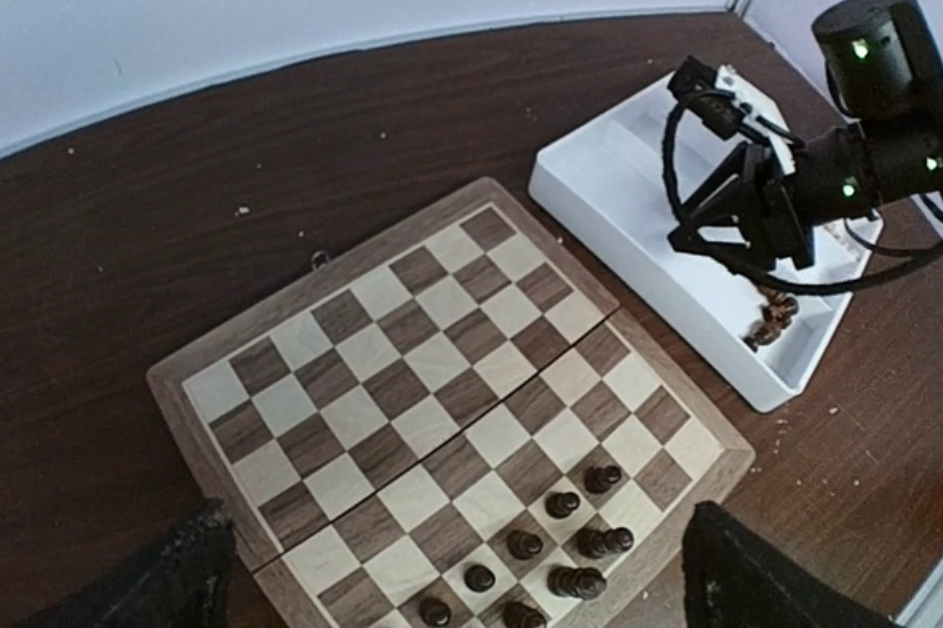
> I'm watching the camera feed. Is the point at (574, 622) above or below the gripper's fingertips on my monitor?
Below
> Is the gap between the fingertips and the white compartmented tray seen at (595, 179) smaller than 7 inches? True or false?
False
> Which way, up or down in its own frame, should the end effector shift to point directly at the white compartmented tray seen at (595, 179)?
Down
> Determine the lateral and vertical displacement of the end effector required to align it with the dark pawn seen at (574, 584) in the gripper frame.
2.2 inches right, then 5.8 inches down
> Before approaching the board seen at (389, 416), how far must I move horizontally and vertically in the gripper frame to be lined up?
1.6 inches left, then 4.8 inches down
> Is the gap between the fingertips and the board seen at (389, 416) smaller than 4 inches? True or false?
False
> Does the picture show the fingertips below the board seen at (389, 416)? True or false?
True
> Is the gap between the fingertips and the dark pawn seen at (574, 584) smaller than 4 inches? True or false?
False
